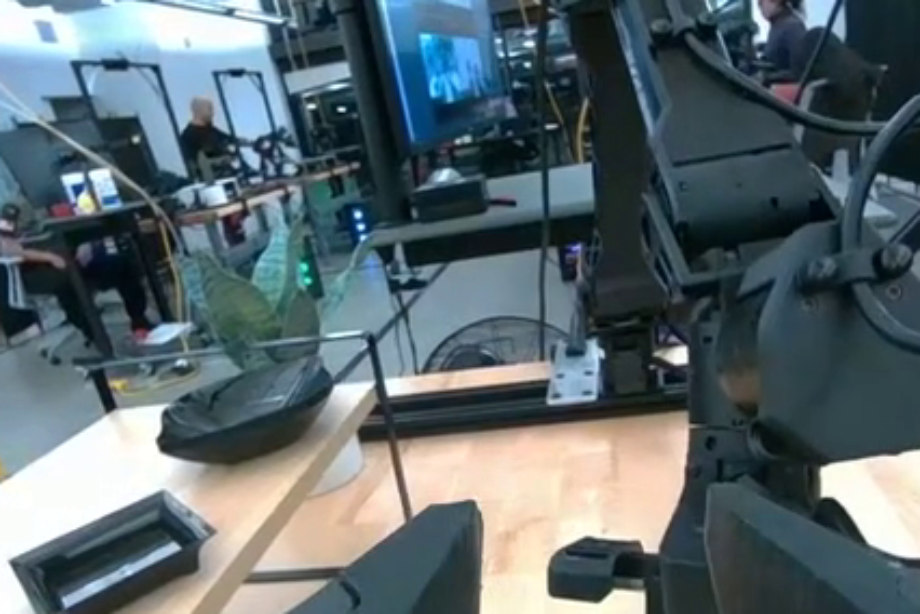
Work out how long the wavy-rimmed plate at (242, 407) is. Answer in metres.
0.090
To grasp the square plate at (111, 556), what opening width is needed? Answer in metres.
0.032
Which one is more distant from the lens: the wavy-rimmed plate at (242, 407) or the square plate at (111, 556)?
wavy-rimmed plate
